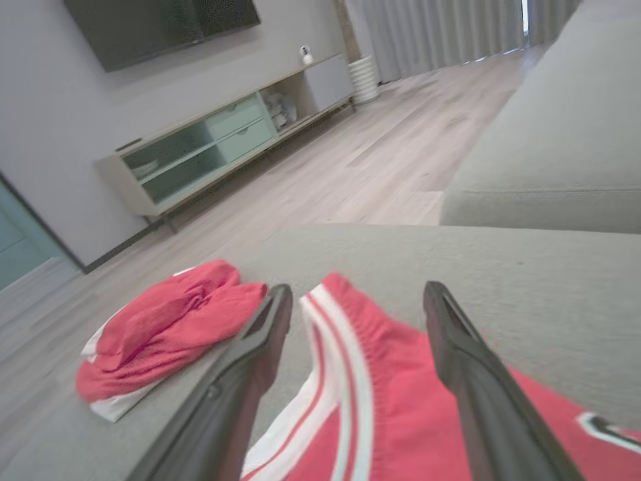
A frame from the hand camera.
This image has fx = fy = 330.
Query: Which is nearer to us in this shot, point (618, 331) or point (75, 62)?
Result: Point (618, 331)
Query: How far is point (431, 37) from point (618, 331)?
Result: 3.86 metres
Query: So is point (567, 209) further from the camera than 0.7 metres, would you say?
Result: No
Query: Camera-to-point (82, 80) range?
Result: 1.96 metres
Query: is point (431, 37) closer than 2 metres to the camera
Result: No
